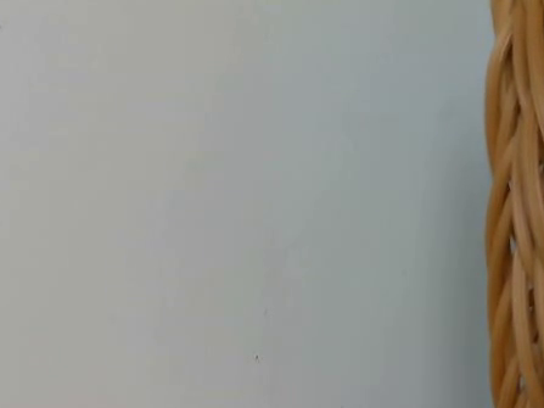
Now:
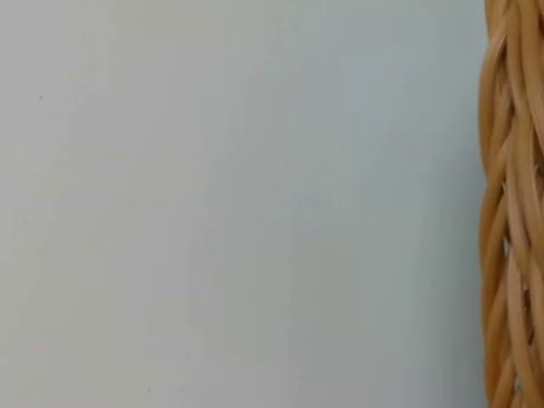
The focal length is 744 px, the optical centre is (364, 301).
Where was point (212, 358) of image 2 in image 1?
[171, 286]
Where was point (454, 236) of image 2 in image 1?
[419, 174]
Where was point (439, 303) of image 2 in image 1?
[403, 240]
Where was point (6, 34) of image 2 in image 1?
out of view
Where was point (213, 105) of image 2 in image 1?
[172, 33]
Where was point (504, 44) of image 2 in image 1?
moved
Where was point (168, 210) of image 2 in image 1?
[126, 137]
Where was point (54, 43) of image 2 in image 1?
out of view
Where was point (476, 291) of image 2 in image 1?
[441, 229]
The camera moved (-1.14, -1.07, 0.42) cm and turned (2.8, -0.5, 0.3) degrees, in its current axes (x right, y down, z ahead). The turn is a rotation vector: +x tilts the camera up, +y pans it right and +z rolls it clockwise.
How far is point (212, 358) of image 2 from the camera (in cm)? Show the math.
Match in image 1: (171, 286)
Lens distortion: small
Corrected for the turn = (171, 286) rotated by (-2.8, 0.5, -0.3) degrees = (178, 323)
Parallax in y = 323 - 358 = -35 px
Pixels from centre = 323 - 301 = 22 px
Depth = (focal length · move down - pixels from centre · move ahead) / parallax = (744 · (-1.07) - 22 · 0.42) / (-35) = (-796.08 - 9.24) / (-35) = -805.32 / (-35) = 23.0 cm
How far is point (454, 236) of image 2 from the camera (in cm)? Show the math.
Match in image 1: (419, 174)
Lens distortion: small
Corrected for the turn = (419, 174) rotated by (-2.8, 0.5, -0.3) degrees = (425, 211)
Parallax in x = 425 - 454 = -29 px
Pixels from centre = 425 - 364 = 61 px
Depth = (focal length · move right - pixels from centre · move ahead) / parallax = (744 · (-1.14) - 61 · 0.42) / (-29) = (-848.16 - 25.62) / (-29) = -873.78 / (-29) = 30.1 cm
